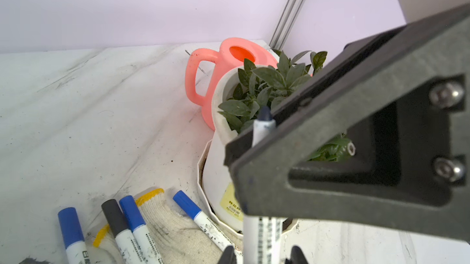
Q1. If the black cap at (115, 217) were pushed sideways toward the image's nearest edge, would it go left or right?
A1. left

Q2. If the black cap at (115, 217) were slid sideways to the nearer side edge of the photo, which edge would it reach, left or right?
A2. left

